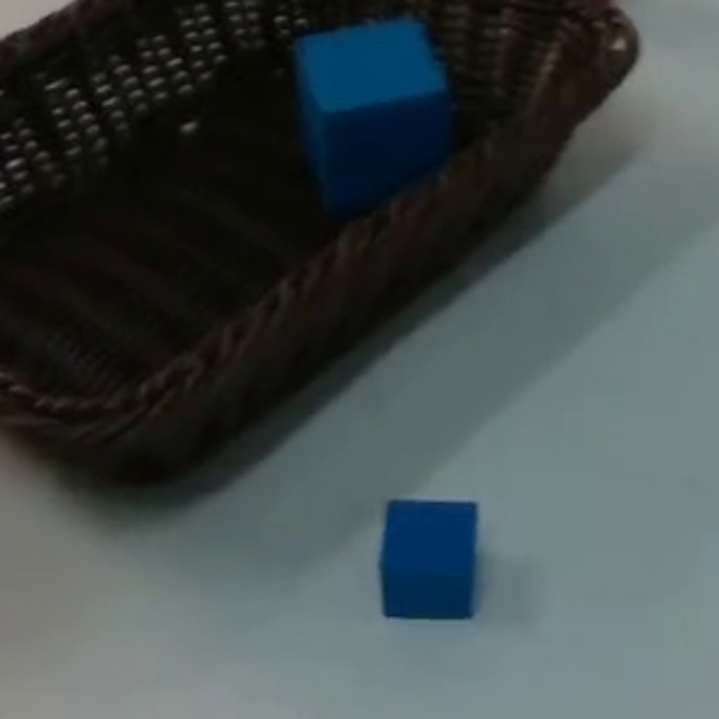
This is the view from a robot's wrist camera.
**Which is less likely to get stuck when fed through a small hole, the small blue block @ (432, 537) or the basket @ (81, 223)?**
The small blue block

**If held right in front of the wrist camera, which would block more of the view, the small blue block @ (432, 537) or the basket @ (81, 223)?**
The basket

